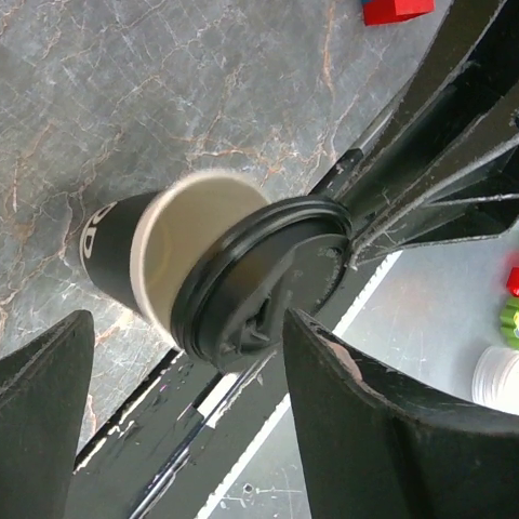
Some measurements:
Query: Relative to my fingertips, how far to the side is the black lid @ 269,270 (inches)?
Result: 1.2 inches to the right
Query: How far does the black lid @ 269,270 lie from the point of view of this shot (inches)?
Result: 6.6 inches
